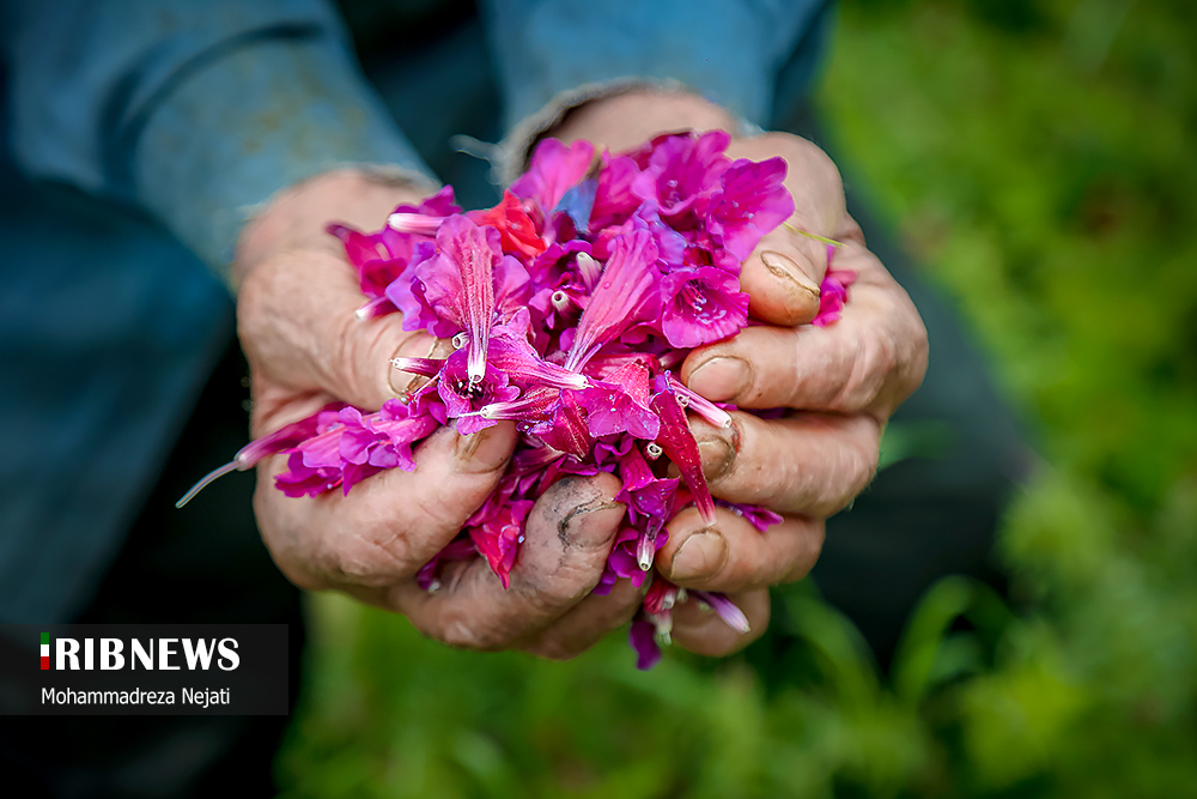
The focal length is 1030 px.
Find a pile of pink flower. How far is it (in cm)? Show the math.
Location: (564, 343)
Edge pixels: (296, 496), (779, 161)
Size in pixels = sqrt((779 - 296)**2 + (496 - 161)**2) = 588 px
True size ~ 12.5 cm
Distance = focal length * true size / size in pixels = 1030 * 12.5 / 588 = 21.9 cm
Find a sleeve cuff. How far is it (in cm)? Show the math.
Location: (261, 138)
Edge pixels: (137, 186), (374, 95)
Size in pixels = sqrt((374 - 137)**2 + (186 - 95)**2) = 254 px
True size ~ 7.8 cm
Distance = focal length * true size / size in pixels = 1030 * 7.8 / 254 = 31.6 cm
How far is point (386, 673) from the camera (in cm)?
45.7
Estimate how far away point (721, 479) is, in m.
0.222
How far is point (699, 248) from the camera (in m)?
0.222
